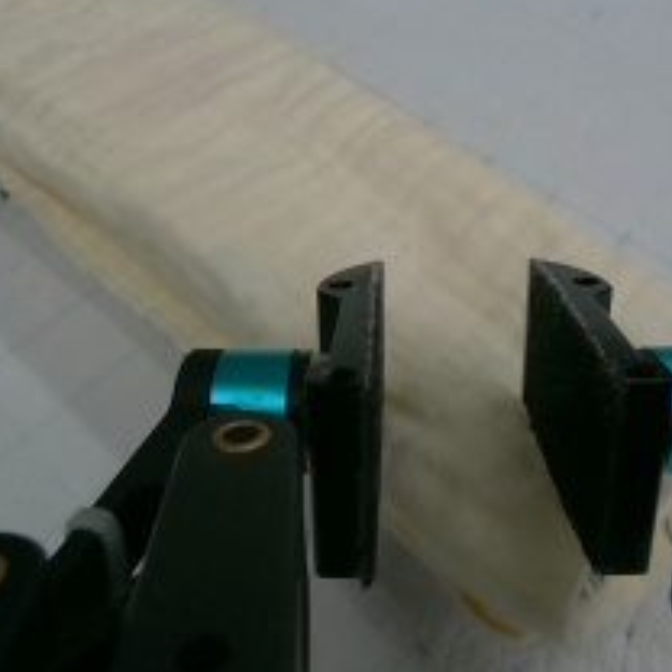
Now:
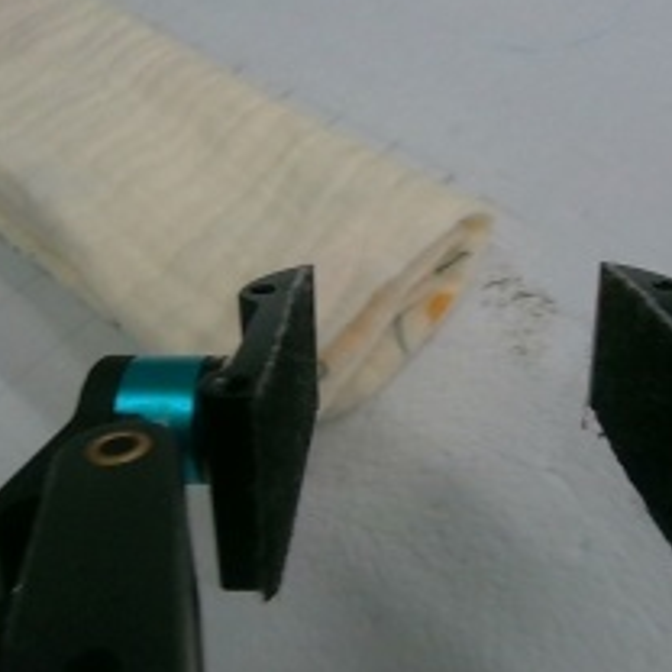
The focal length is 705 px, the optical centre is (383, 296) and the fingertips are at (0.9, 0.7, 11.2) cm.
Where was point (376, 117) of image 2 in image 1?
[598, 199]
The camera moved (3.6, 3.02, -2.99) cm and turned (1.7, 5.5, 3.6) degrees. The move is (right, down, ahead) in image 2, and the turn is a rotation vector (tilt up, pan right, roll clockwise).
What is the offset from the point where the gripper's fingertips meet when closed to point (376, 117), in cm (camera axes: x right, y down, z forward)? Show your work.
In image 1: (598, 199)
Lens distortion: small
Corrected for the turn = (598, 199) rotated by (-1.7, -5.5, -3.6) degrees = (520, 211)
Disparity in x = 520 - 376 = 144 px
Pixels from centre = 520 - 383 = 137 px
Depth = (focal length * move right - pixels from centre * move ahead) / disparity = (705 * 3.6 - 137 * (-2.99)) / 144 = (2538 - (-409.63)) / 144 = 2947.63 / 144 = 20.5 cm
Right of the camera = (x - centre x) * depth / focal length = (376 - 383) * 20.5 / 705 = -0.2 cm
Down from the camera = (y - centre y) * depth / focal length = (117 - 296) * 20.5 / 705 = -5.2 cm
Offset = (right, down, depth) - fingertips = (-0.2, -5.2, 20.5) - (0.9, 0.7, 11.2) = (-1.1, -5.9, 9.3) cm
Would the fingertips close on that exact spot? no
